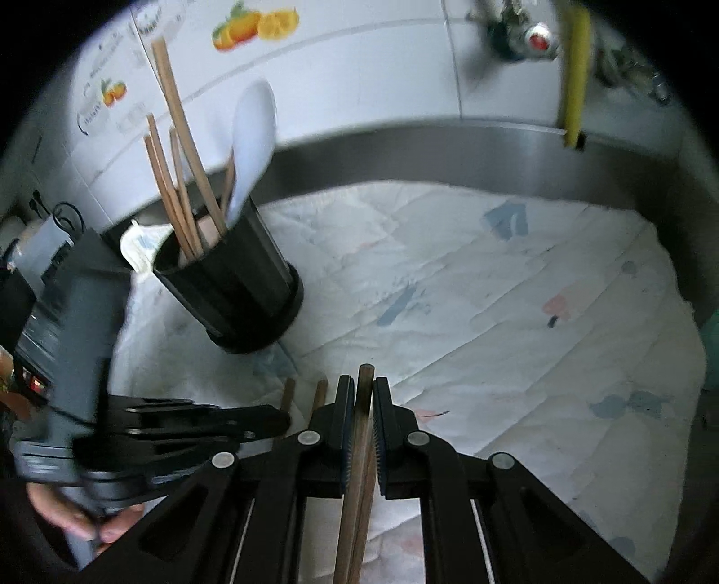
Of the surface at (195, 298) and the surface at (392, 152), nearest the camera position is the surface at (195, 298).
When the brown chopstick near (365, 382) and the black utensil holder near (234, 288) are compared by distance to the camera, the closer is the brown chopstick.
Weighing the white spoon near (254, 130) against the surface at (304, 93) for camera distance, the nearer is the white spoon near (254, 130).
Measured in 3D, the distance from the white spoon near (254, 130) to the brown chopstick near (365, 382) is 0.195 meters.
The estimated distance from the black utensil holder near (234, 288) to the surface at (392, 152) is 0.194 meters.
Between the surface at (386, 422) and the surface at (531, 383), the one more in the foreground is the surface at (386, 422).
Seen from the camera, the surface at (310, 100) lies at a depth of 0.223 meters.
